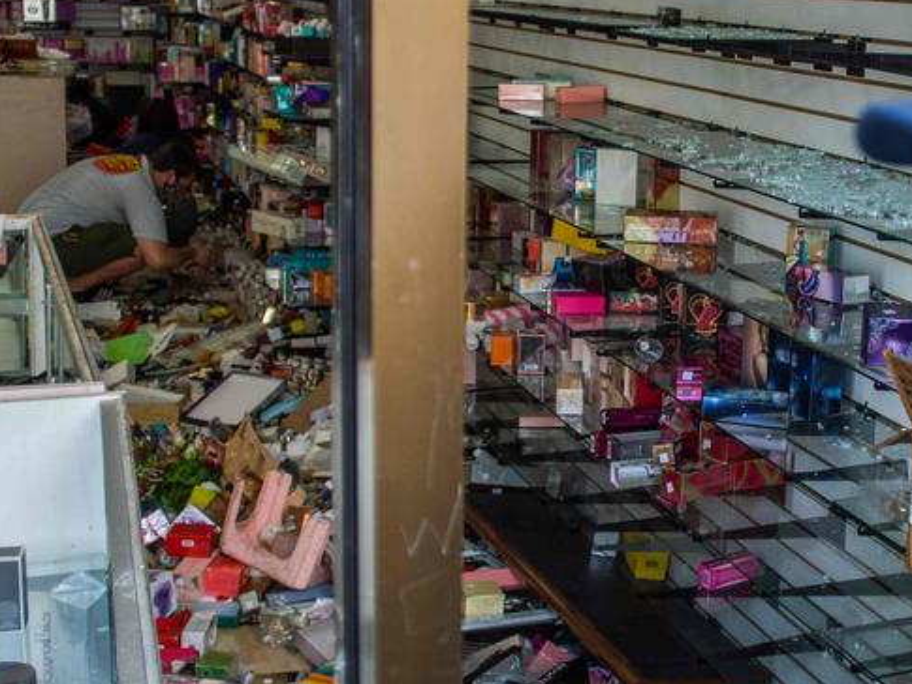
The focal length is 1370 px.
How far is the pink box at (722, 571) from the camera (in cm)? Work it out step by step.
Endpoints: (694, 579), (758, 568)
Physical size ≈ 17.6 cm
Size in pixels = √((758 − 694)² + (579 − 568)²) = 65 px
Distance from the camera = focal length × physical size / size in pixels = 1370 × 17.6 / 65 = 371.0 cm
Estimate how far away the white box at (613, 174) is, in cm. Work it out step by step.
Endpoints: (616, 148), (616, 208)
Physical size ≈ 18.0 cm
Size in pixels = 208 − 148 = 60 px
Distance from the camera = focal length × physical size / size in pixels = 1370 × 18.0 / 60 = 411.0 cm
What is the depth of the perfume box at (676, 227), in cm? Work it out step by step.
Endpoints: (623, 226), (718, 230)
Physical size ≈ 25.8 cm
Size in pixels = √((718 − 623)² + (230 − 226)²) = 95 px
Distance from the camera = focal length × physical size / size in pixels = 1370 × 25.8 / 95 = 372.1 cm
